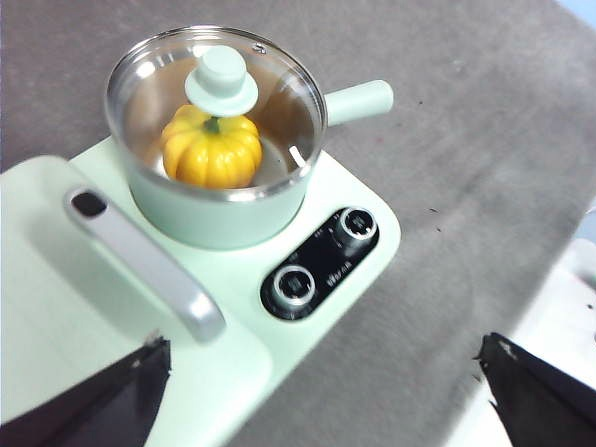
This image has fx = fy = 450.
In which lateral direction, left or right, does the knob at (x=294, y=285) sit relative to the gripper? Looks like left.
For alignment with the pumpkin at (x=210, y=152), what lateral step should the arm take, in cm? It's 9.2 cm left.
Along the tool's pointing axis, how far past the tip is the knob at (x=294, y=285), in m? That'd be 0.219 m.
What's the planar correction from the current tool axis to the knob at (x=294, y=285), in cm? The gripper should go 2.7 cm left and 8.8 cm down.
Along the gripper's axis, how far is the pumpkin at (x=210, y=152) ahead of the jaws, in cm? Roughly 25.1 cm ahead of the tips.
